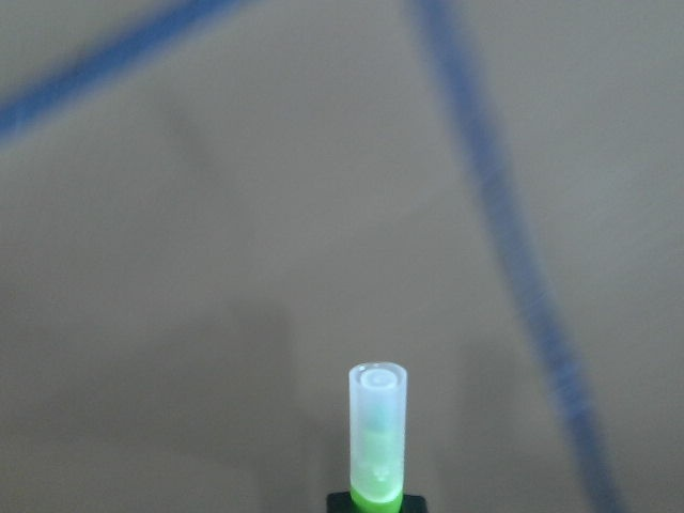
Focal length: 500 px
Estimate depth: the point at (227, 79). Answer in a sentence.
Answer: The camera is 0.15 m from the point at (227, 79).
Where along the depth axis is the point at (476, 251), counting from the camera? Answer in a sentence.
Answer: Its depth is about 0.17 m.
Which would the camera see as farther away: the point at (550, 437) or the point at (485, 66)? Answer in a sentence.
Answer: The point at (550, 437) lies farther out.
Say whether the point at (511, 27) is located less than 0.072 m from the camera that shot this.
Answer: no
Report the point-to-point distance between the point at (319, 90) and the point at (550, 437). Answer in a sentence.
Answer: It comes to 0.15 m.
Let me know the depth of the point at (319, 90). Answer in a sentence.
Answer: It's roughly 0.15 m from the lens.
distance from camera to the point at (158, 289)? Answer in a sentence.
Answer: The camera is 0.17 m from the point at (158, 289).
